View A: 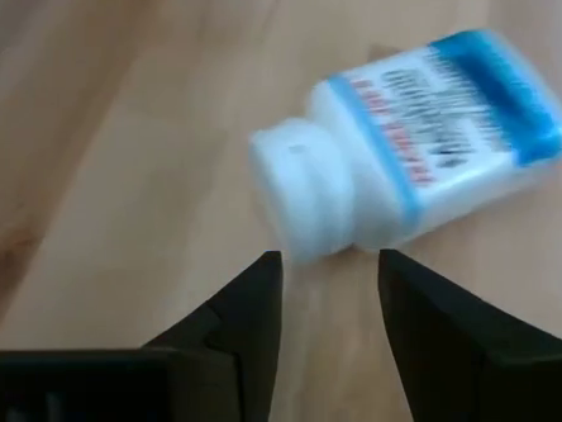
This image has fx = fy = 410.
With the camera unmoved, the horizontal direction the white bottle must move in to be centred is left.
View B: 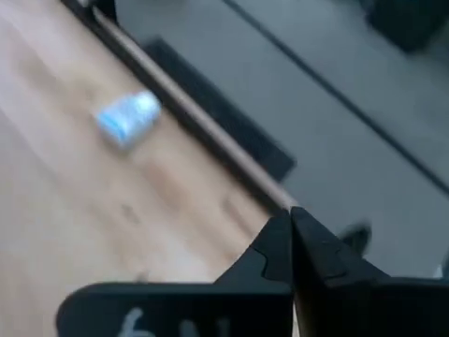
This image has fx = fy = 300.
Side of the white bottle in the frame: left.
